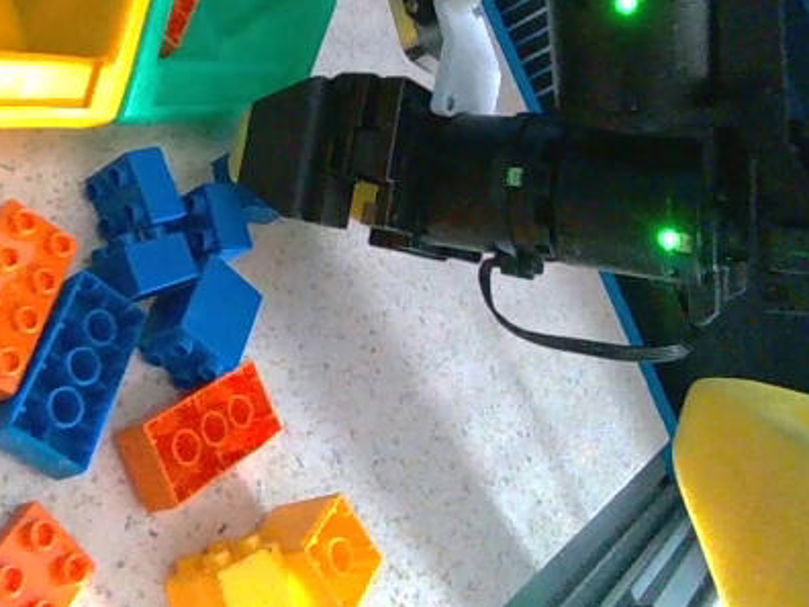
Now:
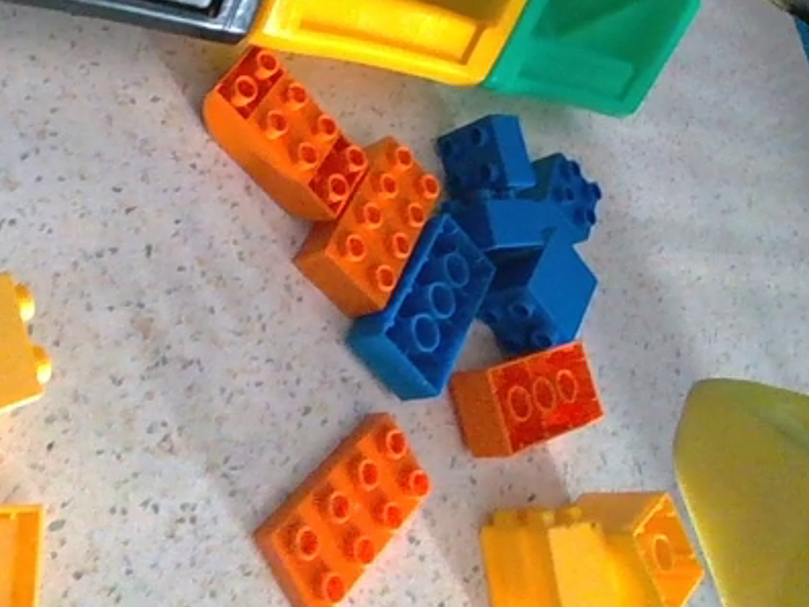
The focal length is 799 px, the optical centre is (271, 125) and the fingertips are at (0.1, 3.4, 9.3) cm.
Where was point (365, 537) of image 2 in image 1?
out of view
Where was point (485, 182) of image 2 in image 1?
[129, 224]
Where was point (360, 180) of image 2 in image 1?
out of view
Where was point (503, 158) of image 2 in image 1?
[145, 195]
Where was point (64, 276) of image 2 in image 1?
out of view
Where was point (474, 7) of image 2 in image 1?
[89, 45]
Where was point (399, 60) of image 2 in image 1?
[8, 118]
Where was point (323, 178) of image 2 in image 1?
out of view
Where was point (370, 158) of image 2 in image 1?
out of view
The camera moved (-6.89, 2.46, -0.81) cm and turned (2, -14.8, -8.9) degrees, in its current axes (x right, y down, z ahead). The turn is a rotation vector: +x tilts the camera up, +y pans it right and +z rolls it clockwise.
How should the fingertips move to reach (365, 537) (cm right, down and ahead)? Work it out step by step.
Same point in image 1: out of view, so can't triangulate
Depth by eye ≈ 24.8 cm
Right of the camera = (x − centre x) × depth / focal length = (365 − 271) × 24.8 / 799 = 2.9 cm
Down from the camera = (y − centre y) × depth / focal length = (537 − 125) × 24.8 / 799 = 12.8 cm
Offset = (right, down, depth) − fingertips = (2.9, 12.8, 24.8) − (0.1, 3.4, 9.3) = (2.8, 9.4, 15.5) cm
Between the fingers? no
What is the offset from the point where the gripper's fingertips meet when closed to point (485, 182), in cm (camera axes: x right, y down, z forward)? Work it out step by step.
Same point in image 1: (129, 224)
Lens distortion: small
Corrected for the turn = (129, 224) rotated by (-2, 14.8, 8.9) degrees = (320, 244)
Disparity in x = 320 − 485 = -165 px
Pixels from centre = 320 − 271 = 49 px
Depth = (focal length × move right − pixels from centre × move ahead) / disparity = (799 × (-6.89) − 49 × (-0.81)) / (-165) = (-5505.11 − (-39.69)) / (-165) = -5465.42 / (-165) = 33.1 cm
Right of the camera = (x − centre x) × depth / focal length = (485 − 271) × 33.1 / 799 = 8.9 cm
Down from the camera = (y − centre y) × depth / focal length = (182 − 125) × 33.1 / 799 = 2.4 cm
Offset = (right, down, depth) − fingertips = (8.9, 2.4, 33.1) − (0.1, 3.4, 9.3) = (8.8, -1.0, 23.8) cm
Between the fingers? no
